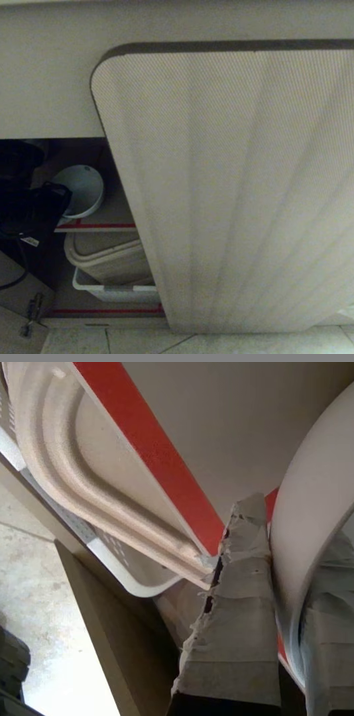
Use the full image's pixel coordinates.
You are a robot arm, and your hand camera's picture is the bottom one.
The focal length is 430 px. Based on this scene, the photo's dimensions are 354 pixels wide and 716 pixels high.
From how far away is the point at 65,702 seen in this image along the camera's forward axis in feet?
2.686

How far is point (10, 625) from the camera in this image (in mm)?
708

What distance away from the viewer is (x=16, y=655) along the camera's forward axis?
0.706m

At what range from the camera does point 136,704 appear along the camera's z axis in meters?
0.361

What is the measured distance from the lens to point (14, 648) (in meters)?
0.705

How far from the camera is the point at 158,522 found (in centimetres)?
24.7

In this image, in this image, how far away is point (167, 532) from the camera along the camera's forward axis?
0.250 meters

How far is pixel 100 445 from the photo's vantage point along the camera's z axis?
0.741 feet
